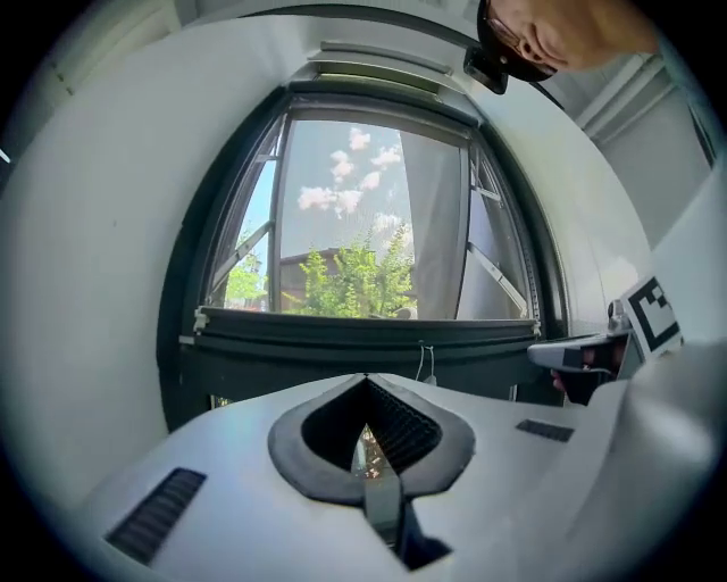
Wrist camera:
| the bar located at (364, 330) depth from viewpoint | 238 millimeters |
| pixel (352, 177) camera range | 513 millimeters |
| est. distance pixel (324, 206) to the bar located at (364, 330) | 450 millimeters |
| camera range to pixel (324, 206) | 516 millimeters |
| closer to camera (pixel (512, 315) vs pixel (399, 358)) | Pixel (399, 358) |
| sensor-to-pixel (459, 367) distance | 248 millimeters |
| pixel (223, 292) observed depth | 301 millimeters |
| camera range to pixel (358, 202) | 530 millimeters |
